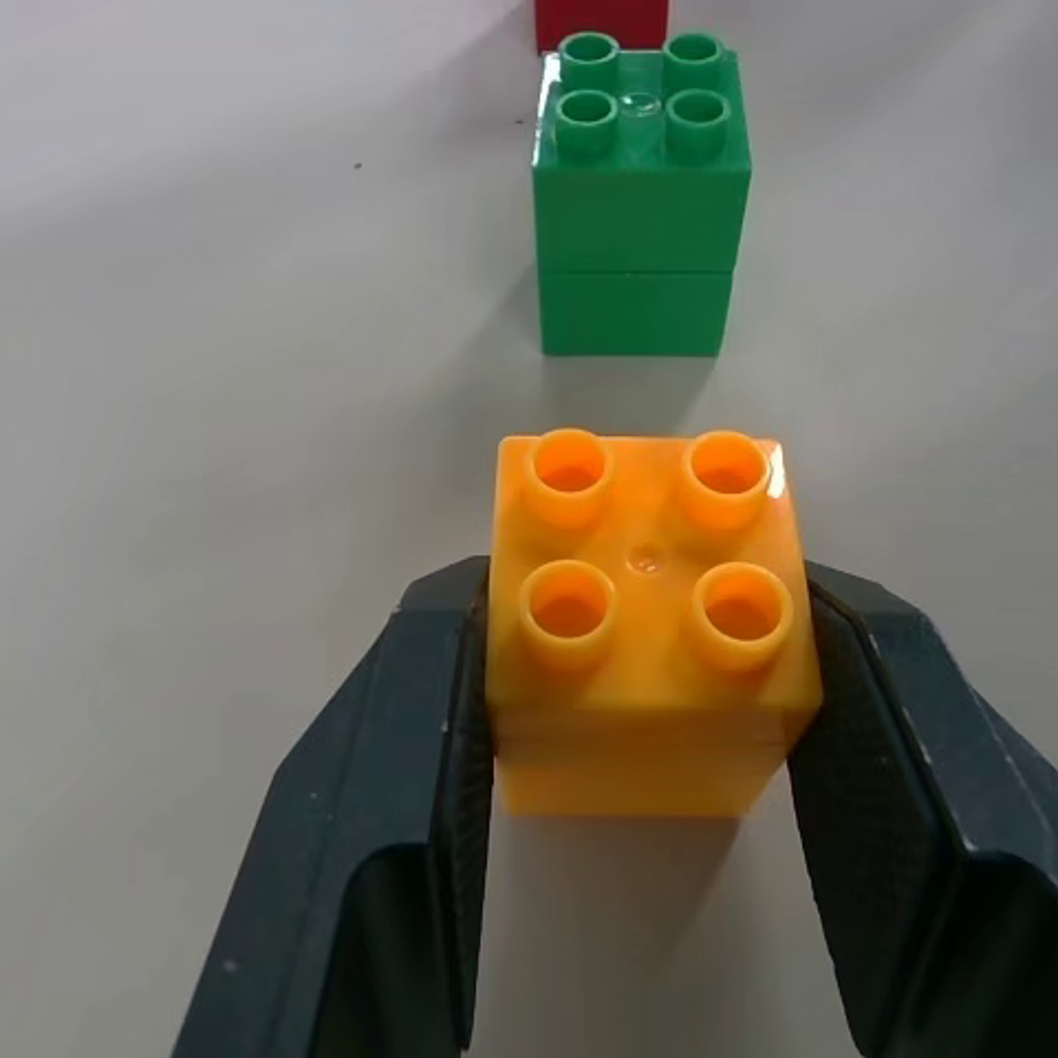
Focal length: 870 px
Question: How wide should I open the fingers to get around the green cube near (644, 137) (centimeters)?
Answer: The green cube near (644, 137): about 3.1 cm.

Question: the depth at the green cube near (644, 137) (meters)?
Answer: The green cube near (644, 137) sits about 0.130 m away.

